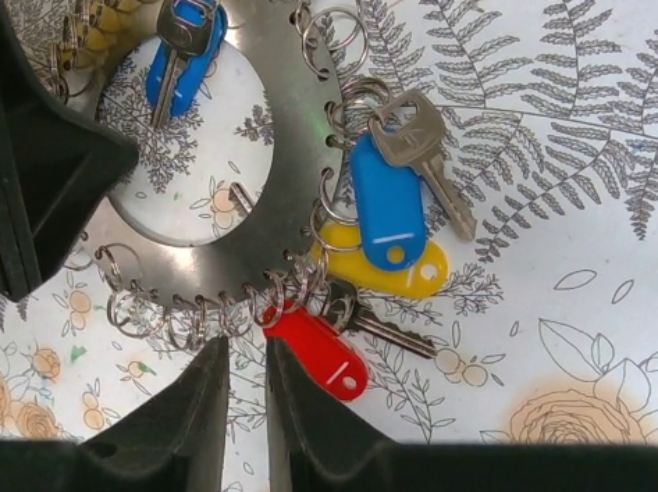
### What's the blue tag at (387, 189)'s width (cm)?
The physical width of the blue tag at (387, 189) comes out to 2.1 cm.

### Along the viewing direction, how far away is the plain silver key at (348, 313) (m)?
In this image, the depth of the plain silver key at (348, 313) is roughly 0.208 m.

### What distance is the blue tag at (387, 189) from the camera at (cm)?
The depth of the blue tag at (387, 189) is 18.2 cm.

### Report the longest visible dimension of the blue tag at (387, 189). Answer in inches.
End to end, the blue tag at (387, 189) spans about 1.5 in.

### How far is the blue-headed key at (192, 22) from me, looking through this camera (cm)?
The camera sees the blue-headed key at (192, 22) at a depth of 20.5 cm.

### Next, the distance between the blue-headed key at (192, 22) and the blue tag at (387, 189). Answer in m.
Straight-line distance, the blue-headed key at (192, 22) to the blue tag at (387, 189): 0.098 m.

